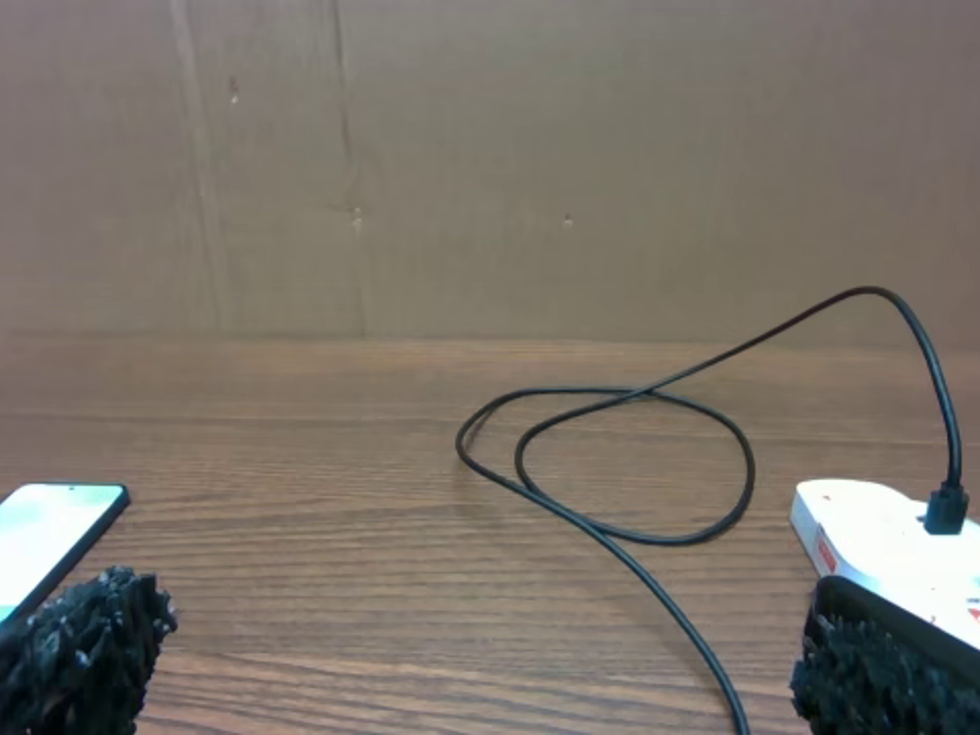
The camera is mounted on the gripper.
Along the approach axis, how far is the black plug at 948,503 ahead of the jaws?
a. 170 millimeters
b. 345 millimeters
a.

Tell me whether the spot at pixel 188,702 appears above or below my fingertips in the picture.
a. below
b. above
a.

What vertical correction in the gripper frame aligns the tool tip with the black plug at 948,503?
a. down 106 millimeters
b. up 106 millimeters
a.

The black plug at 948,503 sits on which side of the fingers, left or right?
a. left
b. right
b.

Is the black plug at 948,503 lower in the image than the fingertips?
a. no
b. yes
a.

